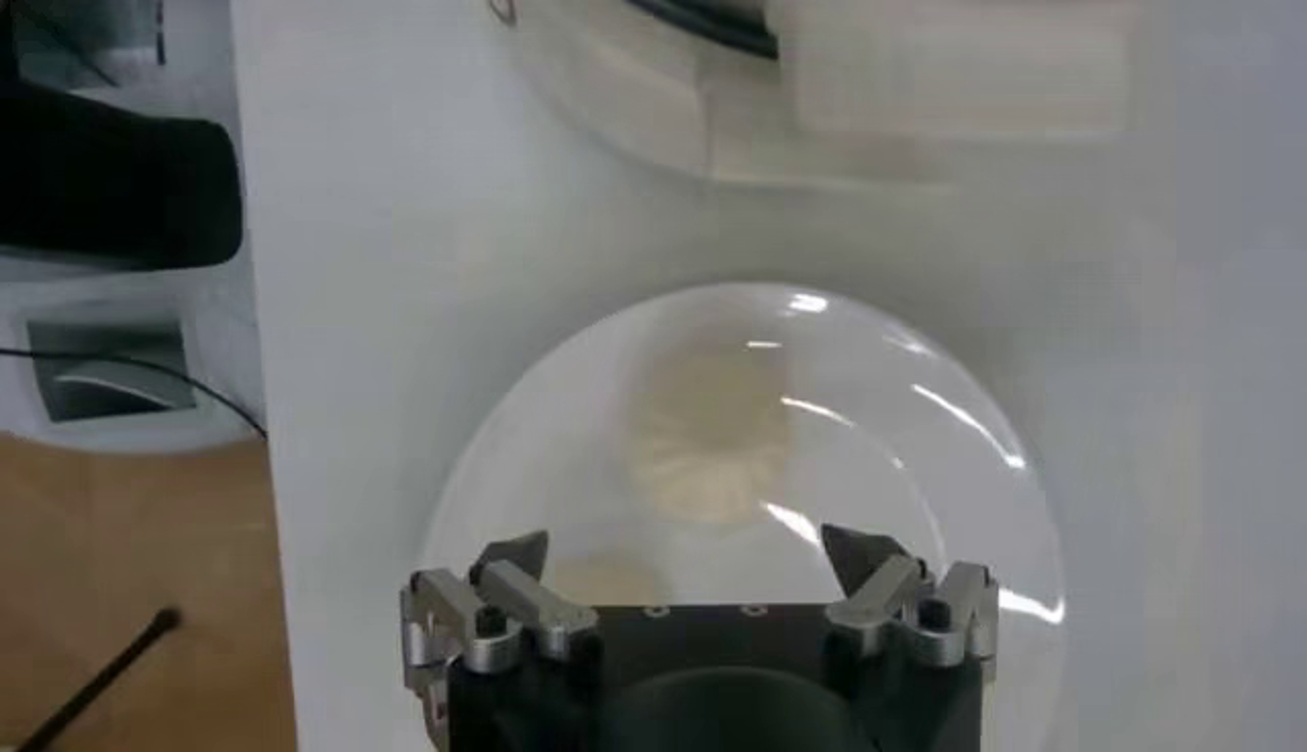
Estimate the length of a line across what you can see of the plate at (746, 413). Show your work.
True size ~ 27.9 cm
Edges: (511, 392), (1060, 567)
Size in the image = sqrt((1060 - 511)**2 + (567 - 392)**2) = 576 px
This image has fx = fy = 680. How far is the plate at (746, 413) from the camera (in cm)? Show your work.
Distance from the camera = focal length * true size / size in the image = 680 * 27.9 / 576 = 32.9 cm
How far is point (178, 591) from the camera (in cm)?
100.7
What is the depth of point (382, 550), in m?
0.324
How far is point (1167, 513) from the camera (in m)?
0.358
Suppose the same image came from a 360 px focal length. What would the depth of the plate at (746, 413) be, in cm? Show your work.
Distance from the camera = focal length * true size / size in the image = 360 * 27.9 / 576 = 17.4 cm
